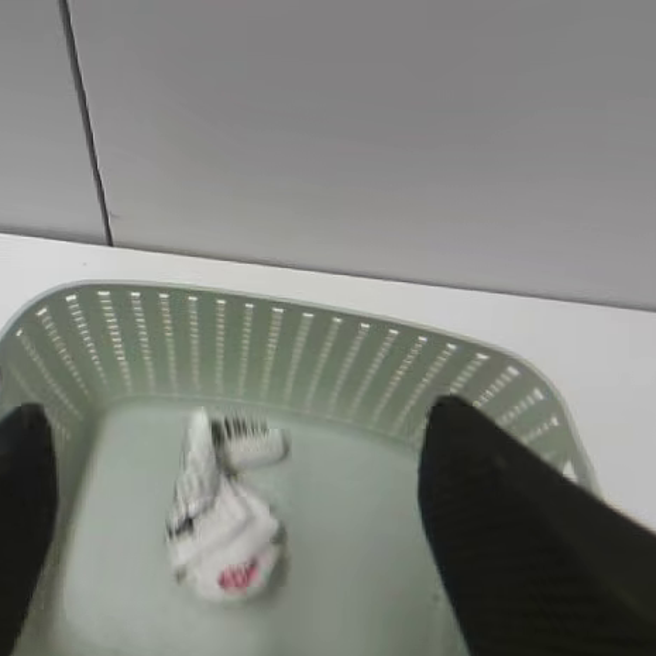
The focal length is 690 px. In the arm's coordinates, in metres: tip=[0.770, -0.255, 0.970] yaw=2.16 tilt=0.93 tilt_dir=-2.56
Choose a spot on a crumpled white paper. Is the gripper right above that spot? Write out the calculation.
Crumpled white paper: pixel (219, 517)
Going straight down, the gripper lands at: (232, 584)
Error right in the image ≈ -0.006 m
Error up in the image ≈ 0.024 m
Image right, in the arm's axes = (cos(yaw), sin(yaw)) = (cos(2.16), sin(2.16)) = (-0.556, 0.831)
Image up, in the arm's axes = (-sin(yaw), cos(yaw)) = (-0.831, -0.556)
Move = error right × image right + error up × image up = -0.006 × (-0.556, 0.831) + 0.024 × (-0.831, -0.556) = (-0.017, -0.018) m
Target = tip + move = (0.770, -0.255) + (-0.017, -0.018) = (0.753, -0.273) m
Length of the move = √((-0.017)² + (-0.018)²) = 0.025 m
Lined up (within 0.02 m)? 0.025 ≥ 0.02, so no
